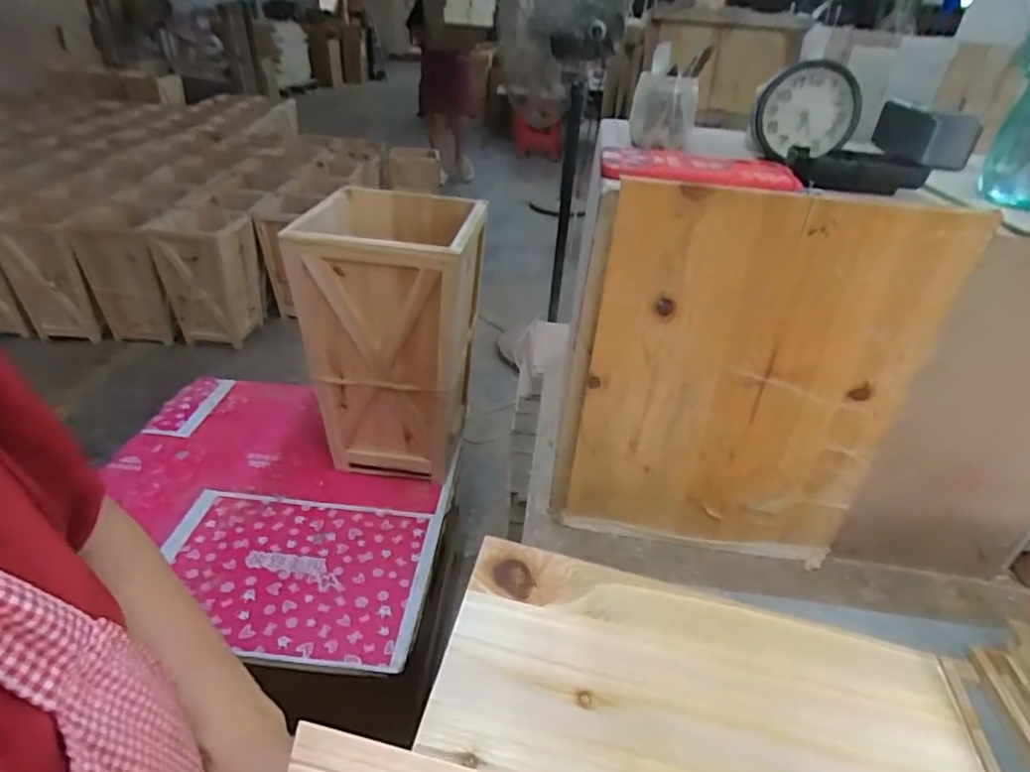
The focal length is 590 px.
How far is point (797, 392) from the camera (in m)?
0.537
